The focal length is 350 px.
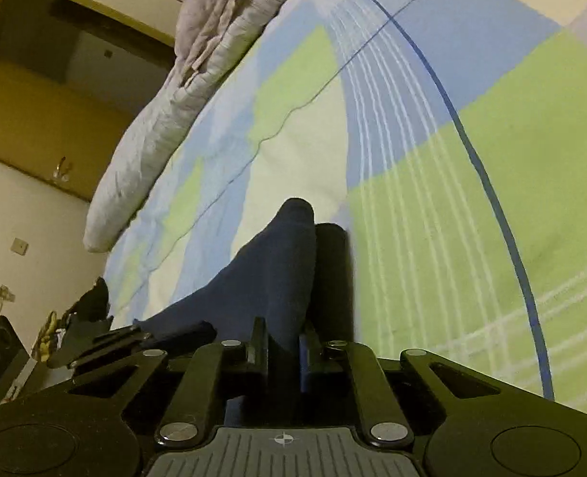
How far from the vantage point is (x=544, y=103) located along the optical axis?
127 millimetres

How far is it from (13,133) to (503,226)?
233.7 centimetres

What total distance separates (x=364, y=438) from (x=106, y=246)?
1.23m

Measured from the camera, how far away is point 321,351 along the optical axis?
3.91 inches

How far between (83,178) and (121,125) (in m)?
0.56

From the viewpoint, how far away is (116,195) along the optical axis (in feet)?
3.06

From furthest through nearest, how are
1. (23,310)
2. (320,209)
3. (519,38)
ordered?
1. (23,310)
2. (320,209)
3. (519,38)

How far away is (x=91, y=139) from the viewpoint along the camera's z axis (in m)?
1.98

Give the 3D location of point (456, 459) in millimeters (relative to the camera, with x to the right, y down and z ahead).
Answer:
(27, 36, 47)

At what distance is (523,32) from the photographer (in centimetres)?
14.4

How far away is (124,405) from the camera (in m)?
0.06

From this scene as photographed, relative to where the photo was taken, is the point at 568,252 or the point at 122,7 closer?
the point at 568,252

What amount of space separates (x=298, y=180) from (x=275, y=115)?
5.48 inches

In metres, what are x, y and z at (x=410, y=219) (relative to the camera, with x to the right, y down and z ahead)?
(0.059, -0.010, 0.175)

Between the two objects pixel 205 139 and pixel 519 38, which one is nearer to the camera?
pixel 519 38

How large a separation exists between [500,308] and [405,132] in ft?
0.40

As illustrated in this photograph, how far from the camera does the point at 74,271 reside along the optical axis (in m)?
1.64

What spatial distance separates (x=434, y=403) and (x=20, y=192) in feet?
7.11

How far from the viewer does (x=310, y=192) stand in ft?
0.87

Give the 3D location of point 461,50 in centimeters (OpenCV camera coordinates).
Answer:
(10.3, -11.3, 18.2)

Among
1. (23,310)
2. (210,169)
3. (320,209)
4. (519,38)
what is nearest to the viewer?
(519,38)

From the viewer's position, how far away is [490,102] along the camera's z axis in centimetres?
15.5
